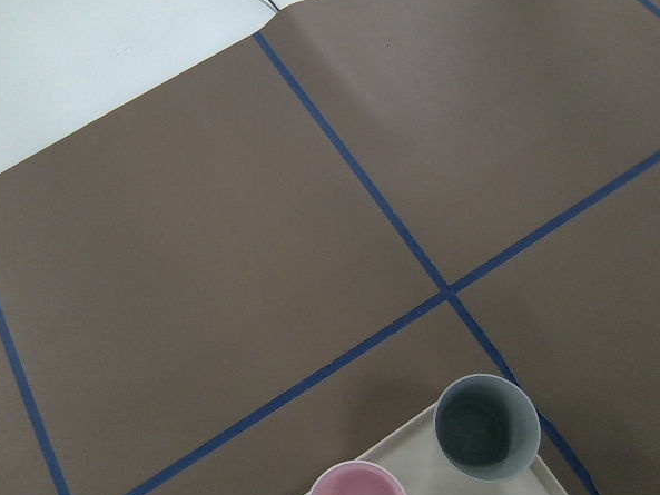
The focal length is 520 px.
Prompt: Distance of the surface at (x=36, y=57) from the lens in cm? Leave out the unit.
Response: 80.7

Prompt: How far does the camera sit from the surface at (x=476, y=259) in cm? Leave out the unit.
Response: 50.7

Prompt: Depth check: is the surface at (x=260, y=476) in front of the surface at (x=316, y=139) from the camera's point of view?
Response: Yes

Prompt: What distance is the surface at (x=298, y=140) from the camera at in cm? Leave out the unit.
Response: 57.9

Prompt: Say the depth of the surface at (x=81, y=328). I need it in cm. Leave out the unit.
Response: 52.7

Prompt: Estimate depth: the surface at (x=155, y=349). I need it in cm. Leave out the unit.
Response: 51.1

